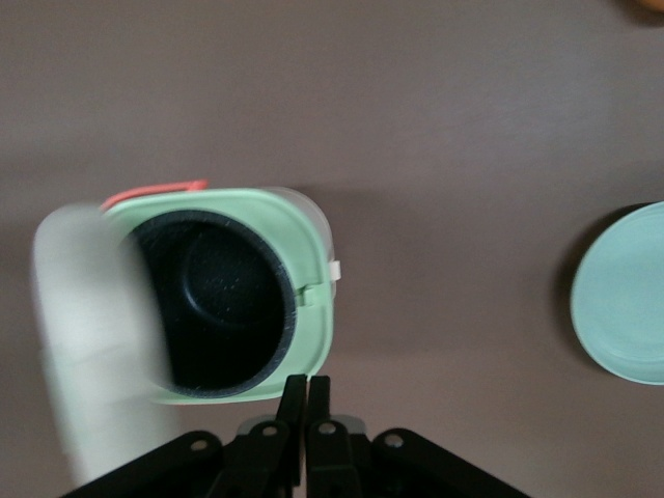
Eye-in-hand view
Can you see the lid? Answer: yes
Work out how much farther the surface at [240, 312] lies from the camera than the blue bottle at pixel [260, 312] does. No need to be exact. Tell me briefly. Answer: No blue bottle in view, so I can't say.
Estimate how far the surface at [552, 377] lies from the surface at [125, 144] in the physical scene. No need to be exact. Use a full sentence. Answer: As the crow flies, the surface at [125, 144] to the surface at [552, 377] is 55 centimeters.
How far away from the viewer does the surface at [442, 197] sit? No need to be exact. Use a full sentence. Answer: The z-distance from the camera to the surface at [442, 197] is 43 centimeters.
